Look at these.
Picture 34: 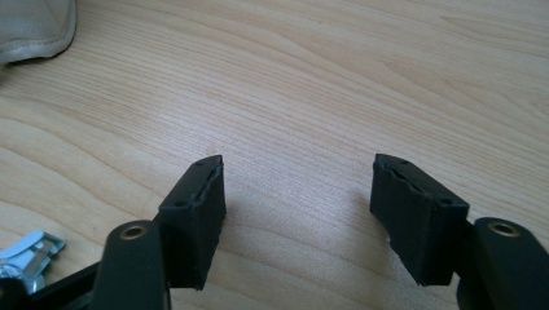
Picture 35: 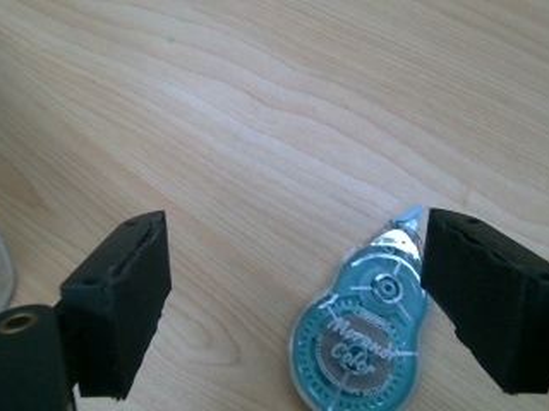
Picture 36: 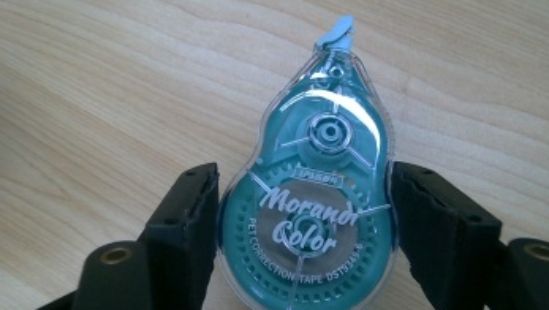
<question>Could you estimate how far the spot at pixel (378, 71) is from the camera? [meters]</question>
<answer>0.164 m</answer>
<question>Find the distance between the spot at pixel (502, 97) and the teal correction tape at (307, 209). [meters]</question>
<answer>0.129 m</answer>
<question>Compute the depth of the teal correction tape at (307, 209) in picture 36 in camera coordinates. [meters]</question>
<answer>0.083 m</answer>
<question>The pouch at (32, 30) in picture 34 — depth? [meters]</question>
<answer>0.138 m</answer>
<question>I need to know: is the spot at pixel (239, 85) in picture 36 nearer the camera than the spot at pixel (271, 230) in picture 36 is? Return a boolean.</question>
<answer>false</answer>
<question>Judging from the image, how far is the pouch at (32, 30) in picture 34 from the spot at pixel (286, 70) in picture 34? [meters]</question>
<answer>0.127 m</answer>
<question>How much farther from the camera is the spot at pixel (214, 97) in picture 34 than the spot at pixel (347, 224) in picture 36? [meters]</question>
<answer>0.054 m</answer>
